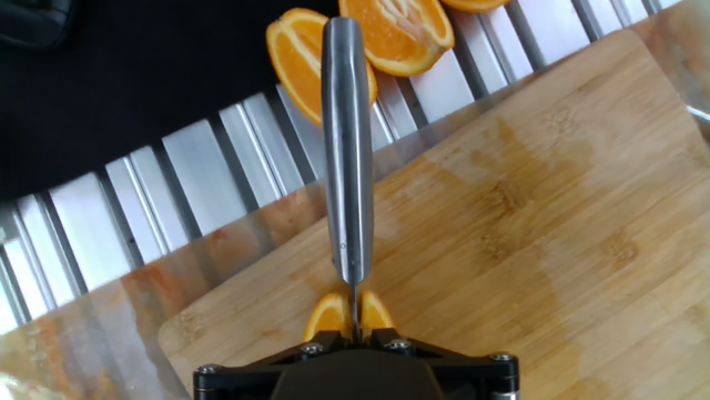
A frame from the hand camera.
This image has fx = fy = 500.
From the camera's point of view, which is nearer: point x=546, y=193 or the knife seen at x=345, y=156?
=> The knife seen at x=345, y=156, I think.
